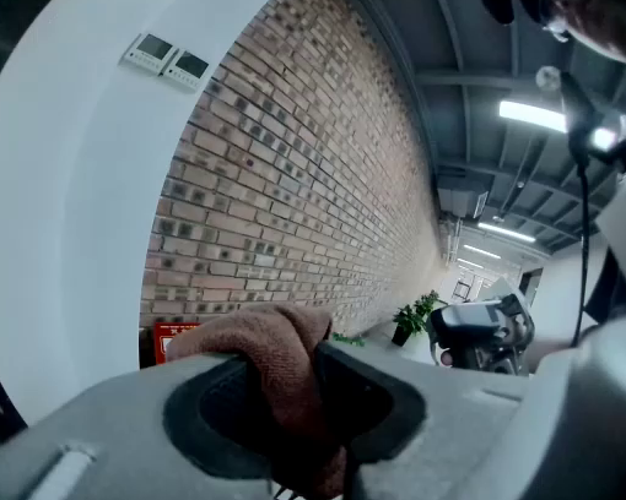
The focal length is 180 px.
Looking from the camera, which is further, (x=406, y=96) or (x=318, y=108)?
(x=406, y=96)

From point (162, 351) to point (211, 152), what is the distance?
0.66 metres

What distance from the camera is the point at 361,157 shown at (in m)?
1.12

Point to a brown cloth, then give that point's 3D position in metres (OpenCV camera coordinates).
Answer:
(270,337), at (-0.022, 0.046, 0.090)

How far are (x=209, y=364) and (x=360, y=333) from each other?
2.54 meters

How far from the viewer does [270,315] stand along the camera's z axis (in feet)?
0.32

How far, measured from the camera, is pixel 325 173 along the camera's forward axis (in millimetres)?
934

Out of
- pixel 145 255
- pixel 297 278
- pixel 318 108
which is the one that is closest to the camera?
pixel 145 255

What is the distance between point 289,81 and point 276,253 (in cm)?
76.2

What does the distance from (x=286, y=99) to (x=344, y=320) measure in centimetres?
173.7

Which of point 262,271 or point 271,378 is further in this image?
point 262,271

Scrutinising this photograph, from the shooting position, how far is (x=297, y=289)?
105.2cm

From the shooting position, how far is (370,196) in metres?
1.34

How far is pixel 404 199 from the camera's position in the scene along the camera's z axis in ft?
6.32

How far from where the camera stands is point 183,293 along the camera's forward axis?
577 mm

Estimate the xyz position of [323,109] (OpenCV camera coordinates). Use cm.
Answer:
(6.5, -68.4, 78.4)

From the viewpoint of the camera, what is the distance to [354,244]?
137.4cm

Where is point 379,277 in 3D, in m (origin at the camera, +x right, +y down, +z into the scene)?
(0.764, 0.311, 2.064)
